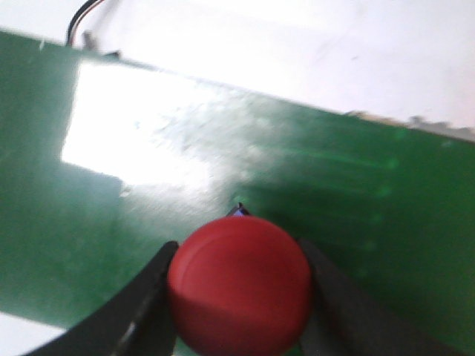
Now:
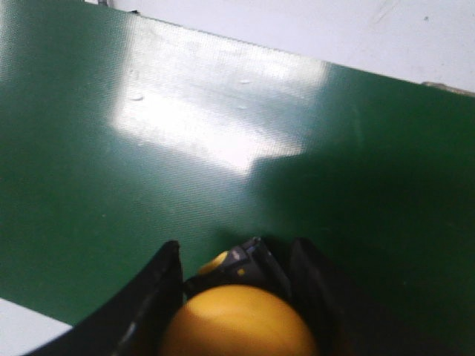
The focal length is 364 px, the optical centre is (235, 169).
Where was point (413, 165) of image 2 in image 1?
[347, 174]
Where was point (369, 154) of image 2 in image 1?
[315, 167]
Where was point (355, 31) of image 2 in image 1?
[301, 69]
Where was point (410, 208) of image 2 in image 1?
[347, 205]
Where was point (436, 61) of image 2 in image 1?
[364, 92]
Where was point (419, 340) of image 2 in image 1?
on the gripper
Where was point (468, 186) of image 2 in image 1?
[386, 187]
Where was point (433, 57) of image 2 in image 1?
[362, 89]
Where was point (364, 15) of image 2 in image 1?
[307, 56]
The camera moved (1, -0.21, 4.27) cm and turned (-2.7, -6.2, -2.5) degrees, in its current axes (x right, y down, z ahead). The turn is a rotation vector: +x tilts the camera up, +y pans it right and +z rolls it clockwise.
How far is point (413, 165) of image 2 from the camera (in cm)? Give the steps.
In image 1: (347, 174)
Lens distortion: small
Corrected for the turn = (347, 174) rotated by (2.7, 6.2, 2.5) degrees = (392, 163)
Shift in x = 392 − 413 = -21 px
Pixels from centre = 392 − 235 = 157 px
Depth = (focal length × move right − pixels from centre × move ahead) ÷ shift = (364 × 1 − 157 × 4.27) ÷ (-21) = (364 − 670.39) ÷ (-21) = -306.39 ÷ (-21) = 14.6 cm
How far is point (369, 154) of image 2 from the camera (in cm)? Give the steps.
In image 1: (315, 167)
Lens distortion: small
Corrected for the turn = (315, 167) rotated by (2.7, 6.2, 2.5) degrees = (358, 154)
Shift in x = 358 − 369 = -11 px
Pixels from centre = 358 − 235 = 123 px
Depth = (focal length × move right − pixels from centre × move ahead) ÷ shift = (364 × 1 − 123 × 4.27) ÷ (-11) = (364 − 525.21) ÷ (-11) = -161.21 ÷ (-11) = 14.7 cm
